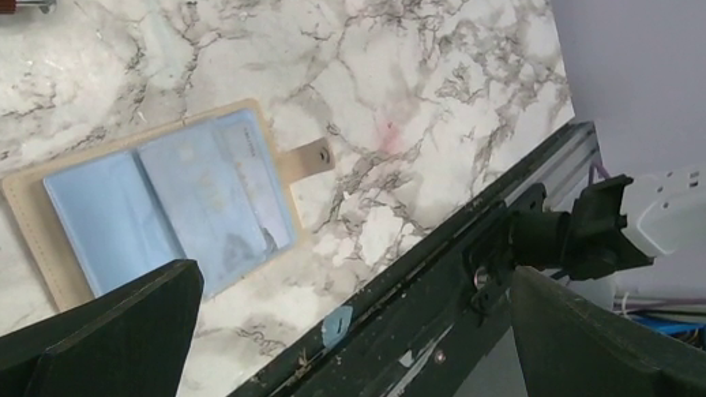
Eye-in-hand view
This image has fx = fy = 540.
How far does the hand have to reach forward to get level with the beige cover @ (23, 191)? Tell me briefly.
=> Around 3.3 inches forward.
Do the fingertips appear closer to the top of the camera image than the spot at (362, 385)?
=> Yes.
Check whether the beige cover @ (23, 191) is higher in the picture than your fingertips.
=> Yes.
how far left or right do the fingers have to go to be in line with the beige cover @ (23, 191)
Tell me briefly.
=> Approximately 6.1 inches left.
